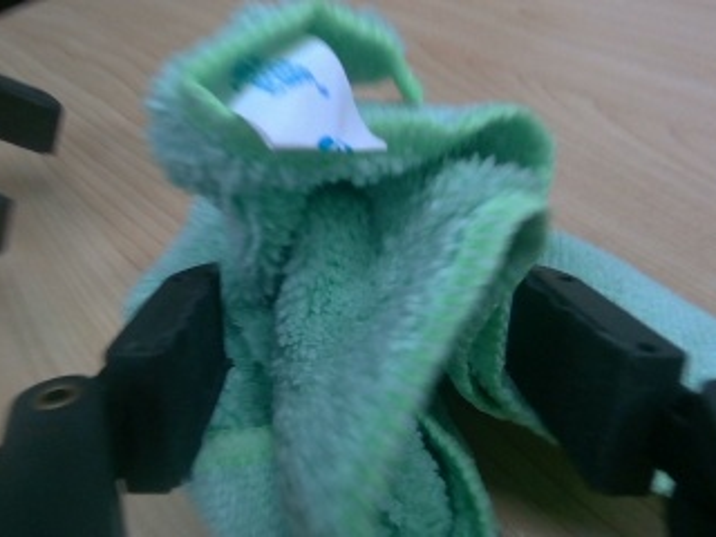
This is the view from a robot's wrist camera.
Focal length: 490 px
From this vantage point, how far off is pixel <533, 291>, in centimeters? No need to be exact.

9 centimeters.

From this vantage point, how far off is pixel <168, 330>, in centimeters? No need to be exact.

7 centimeters.

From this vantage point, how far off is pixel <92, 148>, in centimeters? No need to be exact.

23 centimeters.

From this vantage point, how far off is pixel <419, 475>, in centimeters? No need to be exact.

9 centimeters.

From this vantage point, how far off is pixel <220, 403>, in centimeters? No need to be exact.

9 centimeters.

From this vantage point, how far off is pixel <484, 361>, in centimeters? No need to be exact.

10 centimeters.

